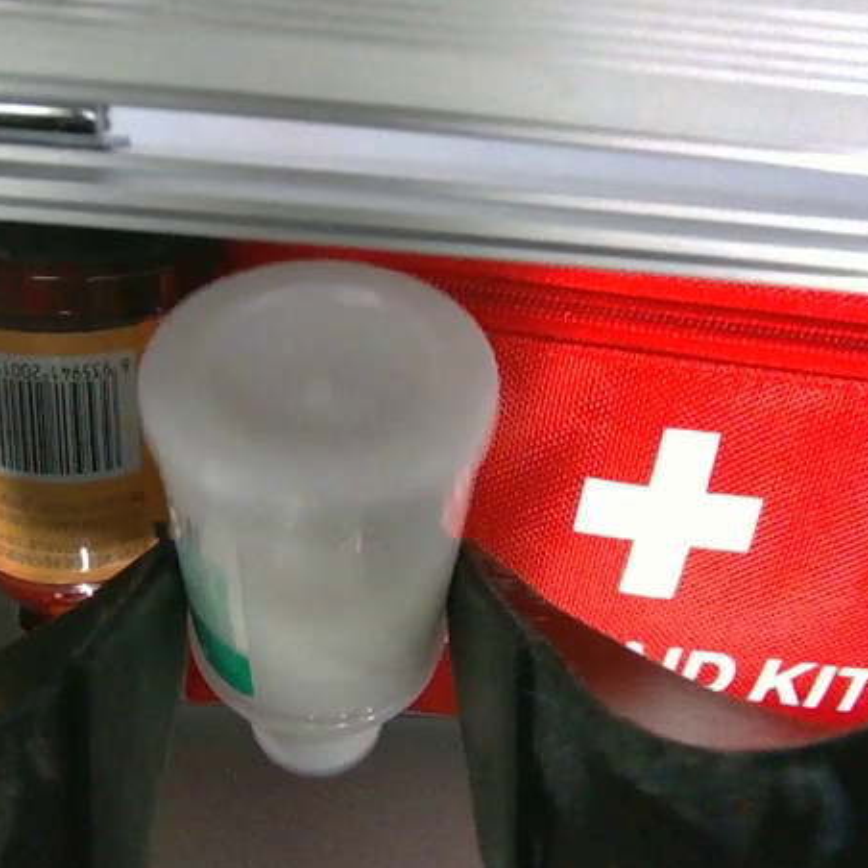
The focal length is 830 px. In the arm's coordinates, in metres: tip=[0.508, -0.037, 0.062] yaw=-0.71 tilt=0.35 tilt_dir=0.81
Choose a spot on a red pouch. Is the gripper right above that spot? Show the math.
Red pouch: pixel (784, 482)
Going straight down, the gripper lands at: (316, 557)
Offset right in the image ≈ 0.096 m
Offset up in the image ≈ 0.001 m
Image right, in the arm's axes = (cos(yaw), sin(yaw)) = (cos(-0.71), sin(-0.71)) = (0.758, -0.652)
Image up, in the arm's axes = (-sin(yaw), cos(yaw)) = (0.652, 0.758)
Move = offset right × image right + offset up × image up = 0.096 × (0.758, -0.652) + 0.001 × (0.652, 0.758) = (0.073, -0.062) m
New position = tip + move = (0.508, -0.037) + (0.073, -0.062) = (0.581, -0.099) m
Length of the move = √(0.073² + (-0.062)²) = 0.096 m
Lined up (within 0.02 m)? 0.096 ≥ 0.02, so no
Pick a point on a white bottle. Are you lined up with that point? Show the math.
White bottle: pixel (315, 373)
Going straight down, the gripper lands at: (316, 557)
Offset right in the image ≈ 0.000 m
Offset up in the image ≈ 0.043 m
Image right, in the arm's axes = (cos(yaw), sin(yaw)) = (cos(-0.71), sin(-0.71)) = (0.758, -0.652)
Image up, in the arm's axes = (-sin(yaw), cos(yaw)) = (0.652, 0.758)
Move = offset right × image right + offset up × image up = 0.000 × (0.758, -0.652) + 0.043 × (0.652, 0.758) = (0.028, 0.033) m
New position = tip + move = (0.508, -0.037) + (0.028, 0.033) = (0.536, -0.004) m
Length of the move = √(0.028² + 0.033²) = 0.043 m
Lined up (within 0.02 m)? 0.043 ≥ 0.02, so no
